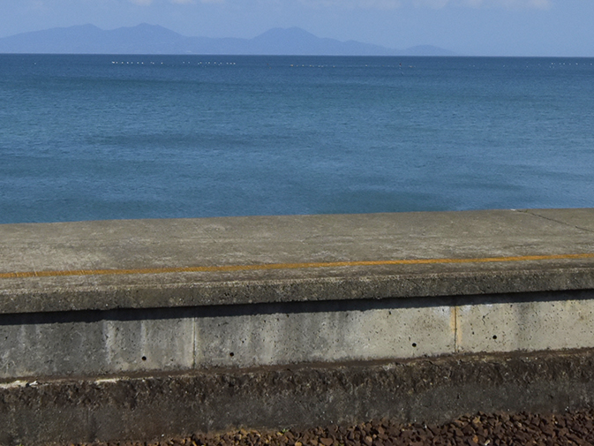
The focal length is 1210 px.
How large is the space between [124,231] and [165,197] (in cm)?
2281

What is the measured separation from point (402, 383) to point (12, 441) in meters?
2.60

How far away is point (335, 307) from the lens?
8195 mm

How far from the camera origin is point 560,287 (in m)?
8.52

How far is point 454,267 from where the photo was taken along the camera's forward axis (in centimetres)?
873

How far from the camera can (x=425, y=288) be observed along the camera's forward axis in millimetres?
8219

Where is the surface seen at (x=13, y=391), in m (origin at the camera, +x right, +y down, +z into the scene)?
(-1.78, 1.06, 7.56)

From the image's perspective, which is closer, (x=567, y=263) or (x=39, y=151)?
(x=567, y=263)

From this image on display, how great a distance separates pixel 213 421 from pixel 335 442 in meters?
0.81

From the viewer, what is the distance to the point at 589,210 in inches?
484

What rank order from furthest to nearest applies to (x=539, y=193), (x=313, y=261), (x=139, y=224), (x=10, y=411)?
1. (x=539, y=193)
2. (x=139, y=224)
3. (x=313, y=261)
4. (x=10, y=411)

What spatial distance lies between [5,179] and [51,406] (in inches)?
1191

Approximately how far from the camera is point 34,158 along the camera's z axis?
143 feet

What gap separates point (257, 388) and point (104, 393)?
1.00 meters

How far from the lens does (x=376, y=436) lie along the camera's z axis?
796 centimetres

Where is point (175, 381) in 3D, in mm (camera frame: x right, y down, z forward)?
(-790, 1023, 7810)

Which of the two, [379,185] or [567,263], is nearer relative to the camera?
[567,263]

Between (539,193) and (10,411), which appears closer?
(10,411)

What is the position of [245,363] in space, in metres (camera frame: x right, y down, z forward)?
(-0.34, 0.94, 8.09)

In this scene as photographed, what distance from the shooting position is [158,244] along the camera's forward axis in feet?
32.4

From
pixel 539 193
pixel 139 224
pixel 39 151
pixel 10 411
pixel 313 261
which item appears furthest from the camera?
pixel 39 151

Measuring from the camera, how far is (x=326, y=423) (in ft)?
26.7

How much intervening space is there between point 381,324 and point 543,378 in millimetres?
1203
